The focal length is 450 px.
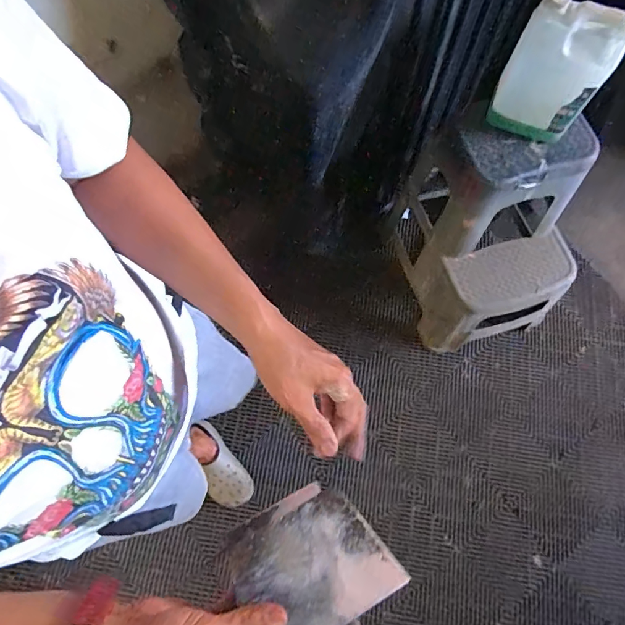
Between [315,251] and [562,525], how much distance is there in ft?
3.72

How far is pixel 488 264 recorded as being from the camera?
1.28m

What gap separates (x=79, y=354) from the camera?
323mm

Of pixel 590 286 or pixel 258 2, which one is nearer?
pixel 258 2

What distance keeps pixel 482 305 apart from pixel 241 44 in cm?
87.0

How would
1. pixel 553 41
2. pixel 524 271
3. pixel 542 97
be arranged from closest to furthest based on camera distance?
pixel 553 41 < pixel 542 97 < pixel 524 271

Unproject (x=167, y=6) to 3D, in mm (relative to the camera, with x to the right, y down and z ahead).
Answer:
(-330, -694, 1029)

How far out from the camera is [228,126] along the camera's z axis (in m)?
1.27

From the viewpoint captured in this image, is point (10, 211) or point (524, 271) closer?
point (10, 211)

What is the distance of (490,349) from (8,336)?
1.46 m

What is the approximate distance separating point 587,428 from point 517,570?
504 mm

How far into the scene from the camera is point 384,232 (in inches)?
58.01

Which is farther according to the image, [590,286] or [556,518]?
[590,286]

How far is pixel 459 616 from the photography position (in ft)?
4.05

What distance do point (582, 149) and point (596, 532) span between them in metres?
1.08

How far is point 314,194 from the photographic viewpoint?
148.9cm

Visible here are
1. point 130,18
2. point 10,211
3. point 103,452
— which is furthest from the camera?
point 130,18

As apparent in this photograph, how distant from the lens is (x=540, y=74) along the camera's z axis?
92.6cm

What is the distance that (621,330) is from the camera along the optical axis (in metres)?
1.55

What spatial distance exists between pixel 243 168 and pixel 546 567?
1460 millimetres

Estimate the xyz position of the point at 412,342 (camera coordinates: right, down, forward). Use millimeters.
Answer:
(333, 99, 1506)

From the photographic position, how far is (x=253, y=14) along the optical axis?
3.050 feet

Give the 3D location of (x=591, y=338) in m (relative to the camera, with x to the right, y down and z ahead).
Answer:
(0.952, 0.087, 1.547)
